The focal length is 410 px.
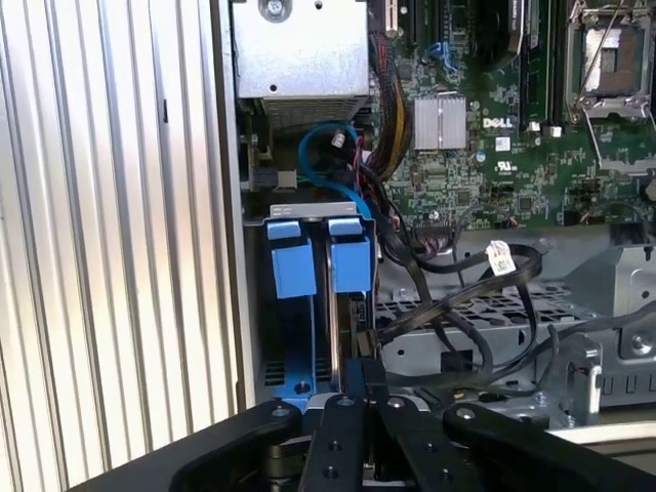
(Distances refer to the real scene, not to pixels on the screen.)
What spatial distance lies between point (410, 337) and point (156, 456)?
0.709 feet

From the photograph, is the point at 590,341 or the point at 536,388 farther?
the point at 536,388

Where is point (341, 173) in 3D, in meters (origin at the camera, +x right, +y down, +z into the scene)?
(0.009, -0.051, 0.271)

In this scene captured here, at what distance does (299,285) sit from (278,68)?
106mm

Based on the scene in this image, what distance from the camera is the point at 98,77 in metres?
0.331

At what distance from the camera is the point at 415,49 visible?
12.95 inches

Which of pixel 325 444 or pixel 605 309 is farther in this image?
pixel 605 309

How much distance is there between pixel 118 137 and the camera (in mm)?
339

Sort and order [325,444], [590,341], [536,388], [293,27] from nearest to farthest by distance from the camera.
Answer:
1. [325,444]
2. [293,27]
3. [590,341]
4. [536,388]

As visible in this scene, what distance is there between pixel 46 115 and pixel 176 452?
13.73 inches

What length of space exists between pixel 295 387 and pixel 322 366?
0.022 m

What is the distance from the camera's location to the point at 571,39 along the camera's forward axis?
1.115ft

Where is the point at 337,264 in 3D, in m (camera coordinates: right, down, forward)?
(0.005, 0.007, 0.211)

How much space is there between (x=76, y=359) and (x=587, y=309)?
0.435m

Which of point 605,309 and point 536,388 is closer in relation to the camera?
point 536,388

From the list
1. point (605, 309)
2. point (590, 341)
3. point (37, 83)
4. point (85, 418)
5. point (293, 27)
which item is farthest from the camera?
point (85, 418)

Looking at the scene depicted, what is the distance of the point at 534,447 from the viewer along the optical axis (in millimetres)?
90

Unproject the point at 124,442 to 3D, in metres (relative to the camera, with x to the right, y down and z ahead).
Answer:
(-0.191, 0.179, 0.374)

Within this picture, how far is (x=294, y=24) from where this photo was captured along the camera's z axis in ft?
0.608

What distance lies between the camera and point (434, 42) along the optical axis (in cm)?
32.9

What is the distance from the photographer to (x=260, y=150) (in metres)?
0.225

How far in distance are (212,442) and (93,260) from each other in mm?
313

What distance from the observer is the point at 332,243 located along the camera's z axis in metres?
0.210
